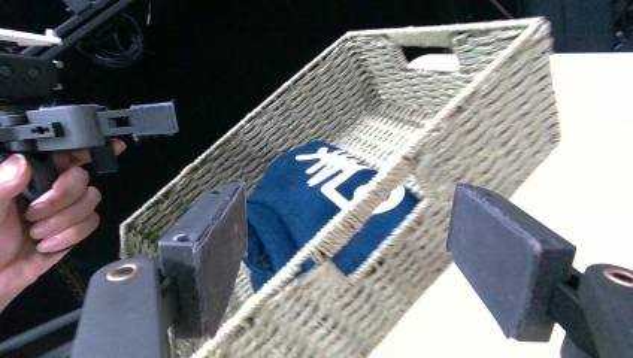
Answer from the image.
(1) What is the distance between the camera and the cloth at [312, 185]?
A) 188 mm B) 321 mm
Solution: B)
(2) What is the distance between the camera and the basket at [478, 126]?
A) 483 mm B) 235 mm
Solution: B)
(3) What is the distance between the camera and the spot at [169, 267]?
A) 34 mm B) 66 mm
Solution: B)
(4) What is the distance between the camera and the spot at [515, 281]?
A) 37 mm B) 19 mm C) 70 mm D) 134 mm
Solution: C)
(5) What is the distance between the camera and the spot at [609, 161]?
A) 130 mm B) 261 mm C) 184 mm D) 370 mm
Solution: B)
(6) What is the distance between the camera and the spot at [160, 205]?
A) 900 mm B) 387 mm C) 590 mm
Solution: B)
